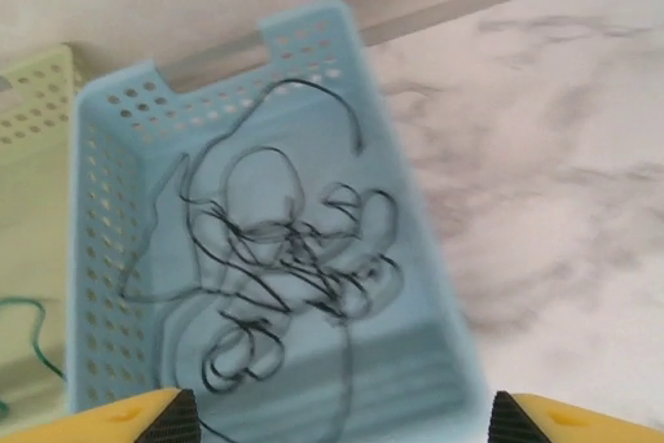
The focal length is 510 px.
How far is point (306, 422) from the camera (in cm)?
31.6
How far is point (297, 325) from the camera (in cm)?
34.2
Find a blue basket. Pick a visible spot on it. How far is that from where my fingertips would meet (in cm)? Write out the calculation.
Where the fingertips would meet: at (343, 414), depth: about 9.3 cm
Blue basket: at (101, 229), depth: about 34.4 cm
Forward = object depth - fingertip depth = 34.4 - 9.3 = 25.1 cm
Right of the fingertips: about -16.3 cm
Down from the fingertips: about -2.9 cm
Distance = sqrt(forward^2 + right^2 + down^2) = sqrt(25.1^2 + (-16.3)^2 + (-2.9)^2) = 30.1 cm
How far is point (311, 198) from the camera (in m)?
0.379
